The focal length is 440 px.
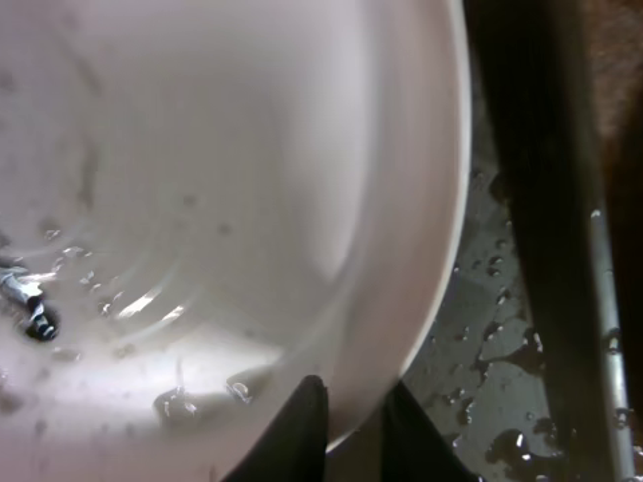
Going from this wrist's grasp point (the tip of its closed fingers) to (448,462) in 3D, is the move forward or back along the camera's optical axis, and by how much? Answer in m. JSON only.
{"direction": "back", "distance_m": 0.036}

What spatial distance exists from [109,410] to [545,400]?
121 mm

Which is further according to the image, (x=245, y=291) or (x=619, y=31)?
(x=245, y=291)

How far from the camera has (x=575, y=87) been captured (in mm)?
83

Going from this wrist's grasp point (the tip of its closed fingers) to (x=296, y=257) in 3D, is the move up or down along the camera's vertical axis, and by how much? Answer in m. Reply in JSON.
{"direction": "up", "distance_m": 0.030}

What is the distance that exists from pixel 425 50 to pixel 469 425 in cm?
9.8

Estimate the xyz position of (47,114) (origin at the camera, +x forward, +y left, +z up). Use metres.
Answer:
(0.105, 0.064, 0.030)

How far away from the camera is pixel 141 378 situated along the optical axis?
0.125 metres

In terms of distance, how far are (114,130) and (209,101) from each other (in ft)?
0.080

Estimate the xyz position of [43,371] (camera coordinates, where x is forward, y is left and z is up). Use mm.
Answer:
(129, 79, -37)

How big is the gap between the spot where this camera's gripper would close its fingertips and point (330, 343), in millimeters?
19

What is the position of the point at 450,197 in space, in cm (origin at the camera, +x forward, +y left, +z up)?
(9.6, -2.9, 1.0)

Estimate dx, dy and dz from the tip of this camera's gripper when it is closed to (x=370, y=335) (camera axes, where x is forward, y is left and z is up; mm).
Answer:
(13, -6, 11)

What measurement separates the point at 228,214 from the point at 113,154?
31 mm

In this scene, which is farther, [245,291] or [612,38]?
[245,291]

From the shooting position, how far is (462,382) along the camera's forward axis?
0.114 m

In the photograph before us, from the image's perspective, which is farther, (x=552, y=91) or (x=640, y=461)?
(x=640, y=461)

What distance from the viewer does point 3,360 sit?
12.9 centimetres

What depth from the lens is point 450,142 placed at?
0.093 meters

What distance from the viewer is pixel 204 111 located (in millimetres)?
101

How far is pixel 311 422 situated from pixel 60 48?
9.7 cm

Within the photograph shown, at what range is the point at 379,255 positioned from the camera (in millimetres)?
105

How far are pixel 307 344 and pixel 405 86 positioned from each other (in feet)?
0.222

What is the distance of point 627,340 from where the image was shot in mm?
99

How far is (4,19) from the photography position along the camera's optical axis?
0.309 ft
